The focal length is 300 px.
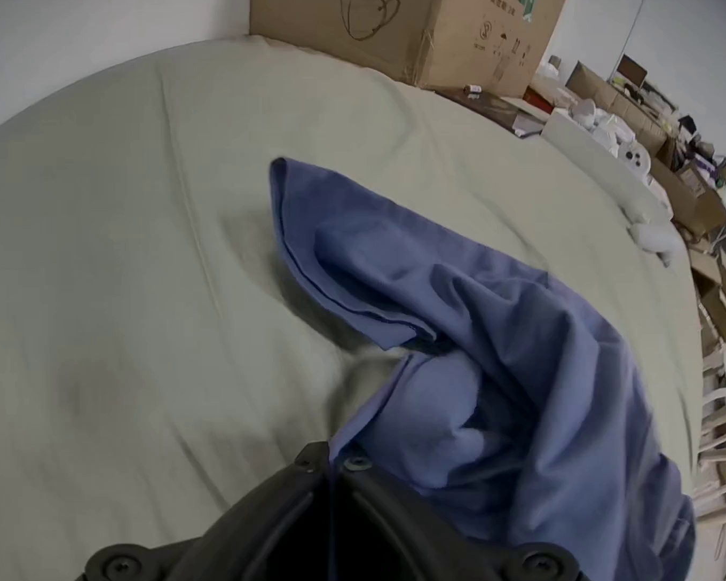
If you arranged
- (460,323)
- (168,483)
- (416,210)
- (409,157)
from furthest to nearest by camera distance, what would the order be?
(409,157) > (416,210) > (460,323) > (168,483)

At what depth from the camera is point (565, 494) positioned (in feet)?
0.288

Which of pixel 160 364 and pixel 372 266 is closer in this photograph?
pixel 160 364

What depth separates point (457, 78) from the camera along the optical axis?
18.77 inches

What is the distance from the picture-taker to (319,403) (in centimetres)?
11.9

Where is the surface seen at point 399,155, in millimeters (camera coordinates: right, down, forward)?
(33, -119, 252)

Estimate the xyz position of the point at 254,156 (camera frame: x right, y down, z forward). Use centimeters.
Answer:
(-8.0, -10.5, 21.1)

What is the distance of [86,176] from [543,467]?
14.01 inches

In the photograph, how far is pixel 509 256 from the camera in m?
0.191

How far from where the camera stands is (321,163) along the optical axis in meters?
0.218

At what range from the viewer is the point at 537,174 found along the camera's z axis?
326mm

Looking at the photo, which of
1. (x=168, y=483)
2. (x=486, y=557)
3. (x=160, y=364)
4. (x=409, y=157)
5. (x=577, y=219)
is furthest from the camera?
(x=577, y=219)

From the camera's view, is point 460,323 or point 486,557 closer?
point 486,557

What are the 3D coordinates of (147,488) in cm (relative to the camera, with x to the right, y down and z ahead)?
(-8.3, 7.7, 8.1)

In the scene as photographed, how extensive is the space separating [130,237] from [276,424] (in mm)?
142

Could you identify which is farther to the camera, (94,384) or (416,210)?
(416,210)

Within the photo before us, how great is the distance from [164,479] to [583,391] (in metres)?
0.177

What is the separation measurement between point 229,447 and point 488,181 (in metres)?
0.293

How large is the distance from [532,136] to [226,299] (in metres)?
0.544

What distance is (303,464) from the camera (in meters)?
0.083

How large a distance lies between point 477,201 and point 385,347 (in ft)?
0.553

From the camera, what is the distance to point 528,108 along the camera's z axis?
2.039ft

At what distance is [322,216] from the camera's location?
0.507 feet
